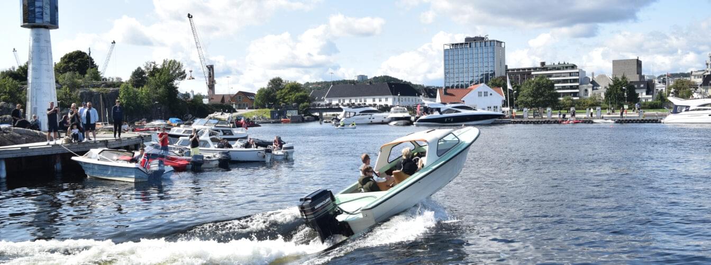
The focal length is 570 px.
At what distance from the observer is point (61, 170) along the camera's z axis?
104 ft

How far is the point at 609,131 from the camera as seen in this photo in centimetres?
6381

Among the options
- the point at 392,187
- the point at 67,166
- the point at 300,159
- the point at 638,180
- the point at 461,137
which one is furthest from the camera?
the point at 300,159

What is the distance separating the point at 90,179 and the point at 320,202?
1887 cm

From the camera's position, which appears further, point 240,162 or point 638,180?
point 240,162

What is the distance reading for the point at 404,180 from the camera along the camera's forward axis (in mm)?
16125

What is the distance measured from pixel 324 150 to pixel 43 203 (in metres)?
27.0

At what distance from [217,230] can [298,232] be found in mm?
2504

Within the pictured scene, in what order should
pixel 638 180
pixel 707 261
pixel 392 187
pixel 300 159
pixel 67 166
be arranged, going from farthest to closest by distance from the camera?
pixel 300 159 > pixel 67 166 > pixel 638 180 > pixel 392 187 > pixel 707 261

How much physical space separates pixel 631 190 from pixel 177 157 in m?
23.0

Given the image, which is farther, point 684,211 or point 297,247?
point 684,211

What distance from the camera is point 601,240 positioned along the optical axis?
1514 centimetres

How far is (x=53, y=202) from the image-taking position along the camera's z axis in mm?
22281

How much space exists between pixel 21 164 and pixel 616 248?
30157mm

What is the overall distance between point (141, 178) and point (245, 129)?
28.3 metres

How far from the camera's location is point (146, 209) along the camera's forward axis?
67.2 ft

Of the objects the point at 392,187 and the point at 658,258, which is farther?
the point at 392,187

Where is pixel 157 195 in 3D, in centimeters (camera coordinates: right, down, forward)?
(-817, 259, 2369)

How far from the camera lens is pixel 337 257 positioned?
45.4 ft

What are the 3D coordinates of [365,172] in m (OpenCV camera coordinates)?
(0.28, 1.13, 16.22)

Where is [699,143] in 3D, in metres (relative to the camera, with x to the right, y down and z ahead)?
(26.75, 0.84, 44.59)

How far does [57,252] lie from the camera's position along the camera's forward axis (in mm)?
14078

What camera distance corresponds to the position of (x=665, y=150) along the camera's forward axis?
129ft
